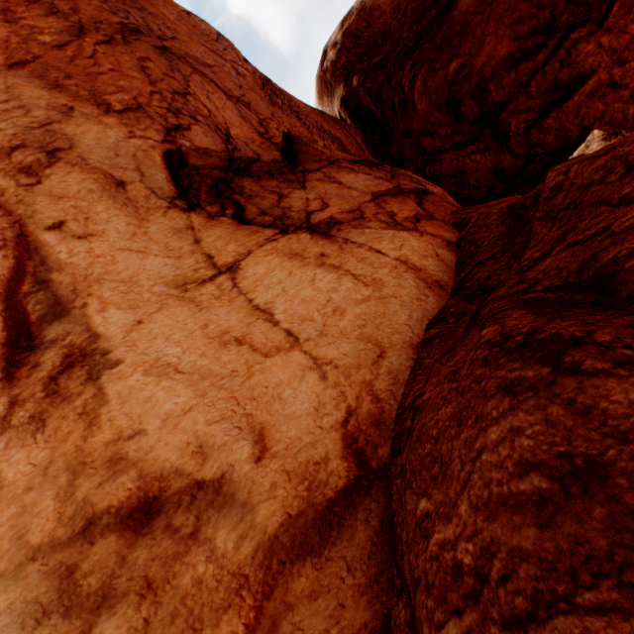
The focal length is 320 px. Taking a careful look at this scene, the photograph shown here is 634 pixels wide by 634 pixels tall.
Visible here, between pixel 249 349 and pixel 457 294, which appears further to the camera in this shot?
pixel 457 294

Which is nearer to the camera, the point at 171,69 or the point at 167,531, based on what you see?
the point at 167,531

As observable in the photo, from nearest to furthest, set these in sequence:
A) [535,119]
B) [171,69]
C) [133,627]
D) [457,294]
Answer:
[133,627], [457,294], [171,69], [535,119]

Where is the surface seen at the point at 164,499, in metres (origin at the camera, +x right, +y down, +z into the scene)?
(-1.58, 1.90, 3.30)

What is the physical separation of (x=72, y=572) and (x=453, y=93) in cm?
1629

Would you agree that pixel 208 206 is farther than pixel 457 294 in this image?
Yes

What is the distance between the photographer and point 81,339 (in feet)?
12.8

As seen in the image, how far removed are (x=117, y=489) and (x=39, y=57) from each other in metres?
7.25

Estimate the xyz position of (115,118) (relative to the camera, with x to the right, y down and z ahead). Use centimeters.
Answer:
(-347, -342, 546)

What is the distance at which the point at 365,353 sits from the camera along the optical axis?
4109 millimetres

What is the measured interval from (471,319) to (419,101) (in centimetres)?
1326

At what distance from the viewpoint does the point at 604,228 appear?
2520 millimetres

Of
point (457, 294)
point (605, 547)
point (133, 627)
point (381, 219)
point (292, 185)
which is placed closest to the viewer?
point (605, 547)

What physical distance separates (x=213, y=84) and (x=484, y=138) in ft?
33.8

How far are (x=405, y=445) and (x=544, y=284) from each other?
80.5 inches

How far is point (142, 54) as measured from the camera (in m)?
6.49

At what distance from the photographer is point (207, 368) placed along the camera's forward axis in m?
3.78

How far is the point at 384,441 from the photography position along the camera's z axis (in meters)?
3.80

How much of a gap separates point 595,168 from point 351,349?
2.99m

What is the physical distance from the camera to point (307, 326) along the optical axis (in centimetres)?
420

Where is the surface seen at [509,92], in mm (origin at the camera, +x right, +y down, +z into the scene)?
(6824, -7946, 11227)

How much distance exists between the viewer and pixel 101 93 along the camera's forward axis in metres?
5.60

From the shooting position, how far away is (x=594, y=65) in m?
9.92
